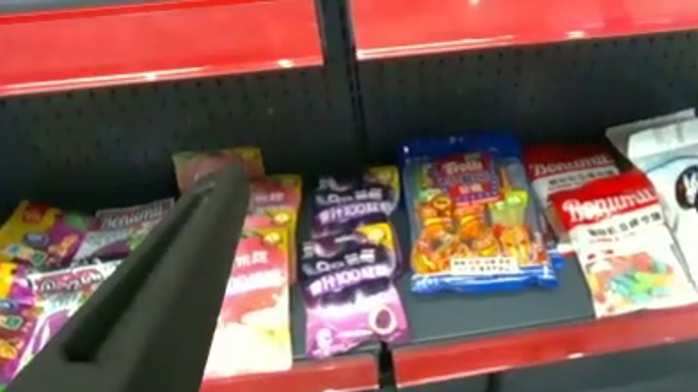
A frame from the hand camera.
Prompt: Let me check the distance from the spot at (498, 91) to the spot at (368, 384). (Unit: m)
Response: It comes to 0.402m.

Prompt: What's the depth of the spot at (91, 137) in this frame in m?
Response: It's 0.763m away.

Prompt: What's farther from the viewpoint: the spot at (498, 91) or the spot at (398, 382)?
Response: The spot at (498, 91) sits farther back.

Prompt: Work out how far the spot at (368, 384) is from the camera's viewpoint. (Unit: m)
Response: About 0.621m from the camera.

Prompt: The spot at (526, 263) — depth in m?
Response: It's about 0.625m away.

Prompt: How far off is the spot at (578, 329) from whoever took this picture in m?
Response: Around 0.602m.

